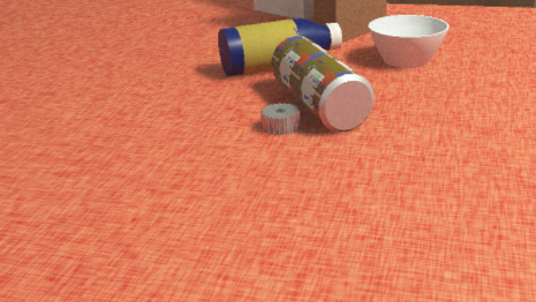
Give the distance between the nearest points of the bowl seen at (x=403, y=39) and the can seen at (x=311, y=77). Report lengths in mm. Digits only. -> 75
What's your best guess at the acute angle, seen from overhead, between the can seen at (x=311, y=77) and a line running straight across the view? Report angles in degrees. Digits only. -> 71
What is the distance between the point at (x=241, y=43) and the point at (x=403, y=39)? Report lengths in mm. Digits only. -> 172
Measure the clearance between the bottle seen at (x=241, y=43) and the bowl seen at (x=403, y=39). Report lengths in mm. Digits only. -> 31
